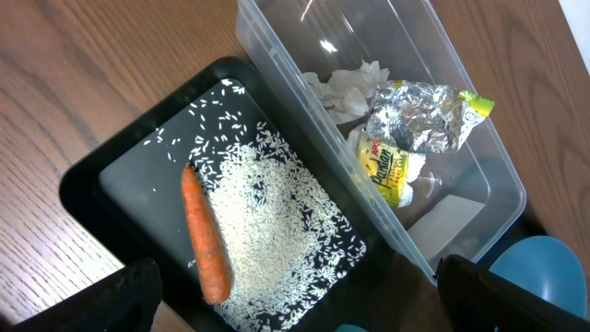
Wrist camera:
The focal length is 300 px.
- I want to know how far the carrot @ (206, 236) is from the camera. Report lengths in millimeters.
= 273
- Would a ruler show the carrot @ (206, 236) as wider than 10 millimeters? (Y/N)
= Y
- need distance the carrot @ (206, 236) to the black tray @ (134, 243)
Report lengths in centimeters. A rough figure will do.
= 7
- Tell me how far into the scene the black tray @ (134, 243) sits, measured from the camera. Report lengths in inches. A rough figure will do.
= 11
